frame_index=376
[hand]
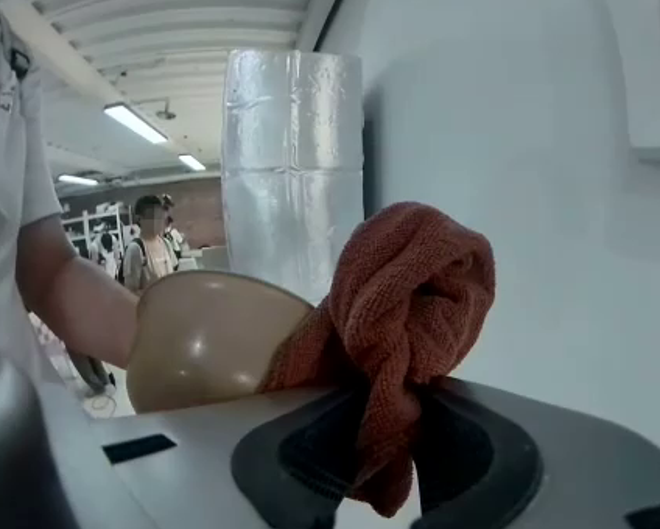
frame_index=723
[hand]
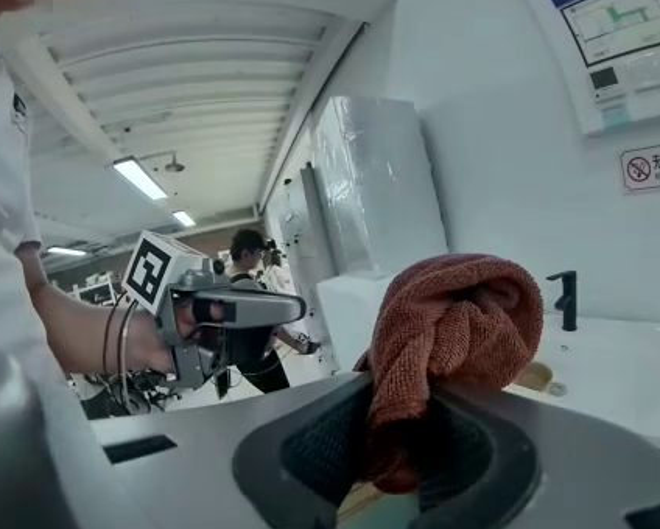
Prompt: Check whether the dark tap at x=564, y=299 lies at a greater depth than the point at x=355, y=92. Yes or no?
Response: no

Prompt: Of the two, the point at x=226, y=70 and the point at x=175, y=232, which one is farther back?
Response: the point at x=175, y=232

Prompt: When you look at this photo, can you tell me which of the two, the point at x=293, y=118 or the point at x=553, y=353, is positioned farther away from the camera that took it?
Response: the point at x=293, y=118

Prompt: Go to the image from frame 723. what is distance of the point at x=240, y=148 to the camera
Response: ~280.0 cm

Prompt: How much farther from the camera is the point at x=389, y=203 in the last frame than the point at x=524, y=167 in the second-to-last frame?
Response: 57.6 cm

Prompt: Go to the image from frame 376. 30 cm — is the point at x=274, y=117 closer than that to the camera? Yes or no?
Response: no

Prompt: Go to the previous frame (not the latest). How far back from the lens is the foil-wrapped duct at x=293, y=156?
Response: ~55.5 cm

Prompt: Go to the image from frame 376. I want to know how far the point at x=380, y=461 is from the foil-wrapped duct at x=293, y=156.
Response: ~59.5 cm

